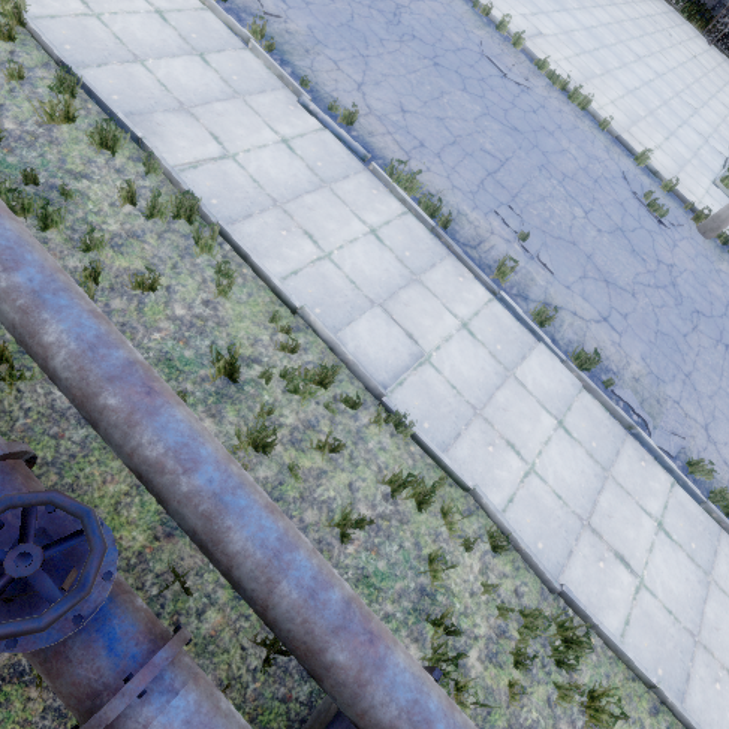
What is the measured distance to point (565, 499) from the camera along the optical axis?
6224mm

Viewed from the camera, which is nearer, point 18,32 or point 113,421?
point 113,421

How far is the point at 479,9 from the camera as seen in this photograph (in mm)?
13553

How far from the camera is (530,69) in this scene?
509 inches

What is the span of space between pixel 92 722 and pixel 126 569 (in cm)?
159

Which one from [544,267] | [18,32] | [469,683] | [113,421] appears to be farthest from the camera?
[544,267]

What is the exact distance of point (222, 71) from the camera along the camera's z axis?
772 cm

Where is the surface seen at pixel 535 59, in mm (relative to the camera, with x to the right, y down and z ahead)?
(4906, -8738, 13305)

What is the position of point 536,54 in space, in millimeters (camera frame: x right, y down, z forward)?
(5082, -9104, 13657)

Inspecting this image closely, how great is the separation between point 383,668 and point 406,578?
1699mm

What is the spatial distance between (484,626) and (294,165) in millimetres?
6639

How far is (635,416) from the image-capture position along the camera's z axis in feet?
24.9

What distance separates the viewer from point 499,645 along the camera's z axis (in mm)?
4977

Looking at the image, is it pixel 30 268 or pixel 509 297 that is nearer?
pixel 30 268

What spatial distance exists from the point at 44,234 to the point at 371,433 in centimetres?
412

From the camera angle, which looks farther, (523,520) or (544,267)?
(544,267)

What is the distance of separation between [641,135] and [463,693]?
15643 mm

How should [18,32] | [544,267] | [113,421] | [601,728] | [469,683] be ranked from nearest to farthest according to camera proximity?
[113,421]
[469,683]
[601,728]
[18,32]
[544,267]

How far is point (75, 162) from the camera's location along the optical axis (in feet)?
19.2

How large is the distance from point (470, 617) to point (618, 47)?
2121 centimetres

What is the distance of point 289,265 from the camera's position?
20.8ft

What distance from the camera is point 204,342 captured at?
5.38 m

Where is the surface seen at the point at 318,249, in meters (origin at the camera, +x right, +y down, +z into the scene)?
(-0.63, -1.60, 6.68)
